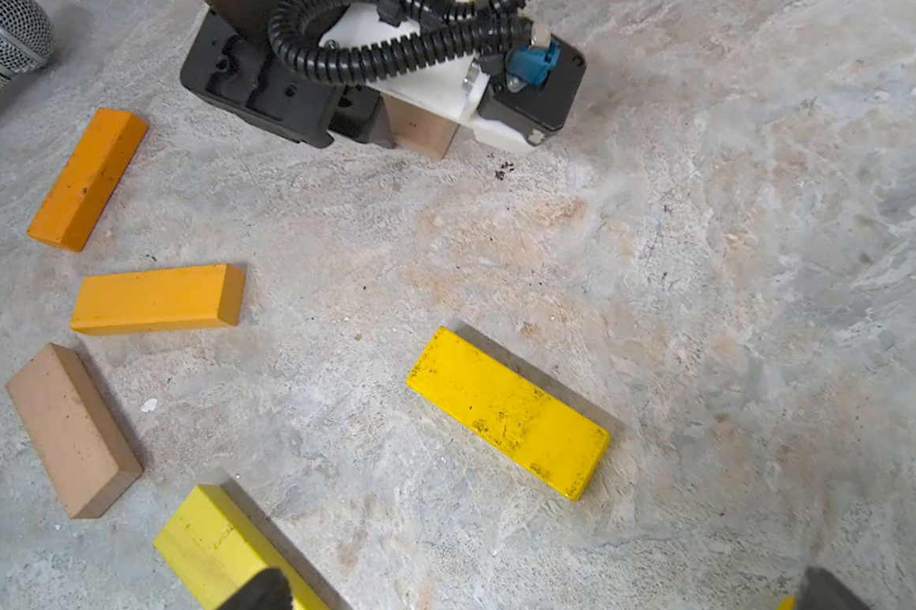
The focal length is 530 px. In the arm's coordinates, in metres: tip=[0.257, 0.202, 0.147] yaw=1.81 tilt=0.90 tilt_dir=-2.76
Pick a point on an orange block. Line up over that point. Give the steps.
Orange block: at (78, 197)
Going straight down, the gripper lands at: (595, 565)
Gap right in the picture ≈ -0.307 m
Gap up in the picture ≈ 0.186 m
Picture right, in the arm's axes = (cos(yaw), sin(yaw)) = (cos(1.81), sin(1.81)) = (-0.237, 0.972)
Picture up, in the arm's axes = (-sin(yaw), cos(yaw)) = (-0.972, -0.237)
Move = gap right * picture right + gap up * picture up = -0.307 * (-0.237, 0.972) + 0.186 * (-0.972, -0.237) = (-0.108, -0.342) m
Goal = tip + move = (0.257, 0.202) + (-0.108, -0.342) = (0.149, -0.140) m
Distance to move = sqrt((-0.108)^2 + (-0.342)^2) = 0.359 m
Lined up to begin with (within 0.02 m)? 0.359 >= 0.02, so no
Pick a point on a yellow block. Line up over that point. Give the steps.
Yellow block: at (533, 428)
Going straight down, the gripper lands at: (595, 565)
Gap right in the picture ≈ -0.023 m
Gap up in the picture ≈ 0.049 m
Picture right, in the arm's axes = (cos(yaw), sin(yaw)) = (cos(1.81), sin(1.81)) = (-0.237, 0.972)
Picture up, in the arm's axes = (-sin(yaw), cos(yaw)) = (-0.972, -0.237)
Move = gap right * picture right + gap up * picture up = -0.023 * (-0.237, 0.972) + 0.049 * (-0.972, -0.237) = (-0.042, -0.034) m
Goal = tip + move = (0.257, 0.202) + (-0.042, -0.034) = (0.215, 0.168) m
Distance to move = sqrt((-0.042)^2 + (-0.034)^2) = 0.054 m
Lined up to begin with (within 0.02 m)? 0.054 >= 0.02, so no
